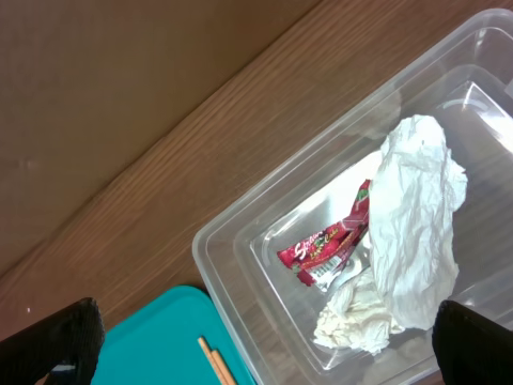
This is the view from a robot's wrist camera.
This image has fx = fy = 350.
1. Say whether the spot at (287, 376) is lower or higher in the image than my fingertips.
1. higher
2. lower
2.
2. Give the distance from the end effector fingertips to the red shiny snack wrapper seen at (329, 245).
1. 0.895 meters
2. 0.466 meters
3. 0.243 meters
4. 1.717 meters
3.
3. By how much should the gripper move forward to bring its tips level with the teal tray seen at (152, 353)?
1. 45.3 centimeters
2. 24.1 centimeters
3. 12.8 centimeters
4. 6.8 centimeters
2.
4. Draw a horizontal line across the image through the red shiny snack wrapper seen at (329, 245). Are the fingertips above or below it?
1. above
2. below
2.
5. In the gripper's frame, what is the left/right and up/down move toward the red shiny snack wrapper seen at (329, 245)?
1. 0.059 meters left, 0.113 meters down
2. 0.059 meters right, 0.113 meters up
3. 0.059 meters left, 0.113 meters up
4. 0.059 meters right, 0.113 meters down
4.
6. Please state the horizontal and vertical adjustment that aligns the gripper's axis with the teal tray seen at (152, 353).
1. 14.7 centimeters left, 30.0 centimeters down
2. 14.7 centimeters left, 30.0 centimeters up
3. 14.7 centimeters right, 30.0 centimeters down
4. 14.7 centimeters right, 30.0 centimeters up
1.
